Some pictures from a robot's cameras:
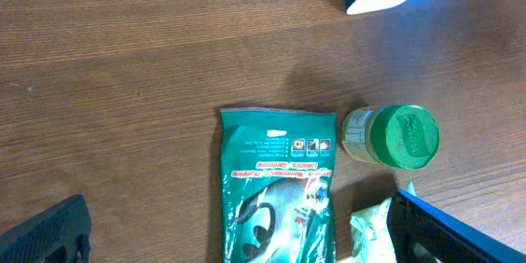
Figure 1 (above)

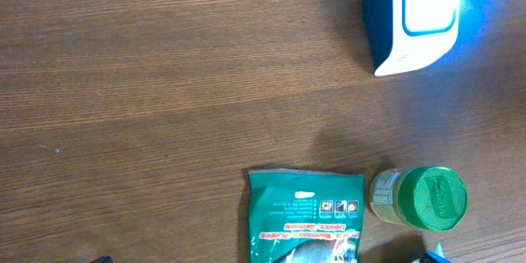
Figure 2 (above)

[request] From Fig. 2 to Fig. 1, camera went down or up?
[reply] down
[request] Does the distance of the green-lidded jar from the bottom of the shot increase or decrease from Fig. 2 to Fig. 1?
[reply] increase
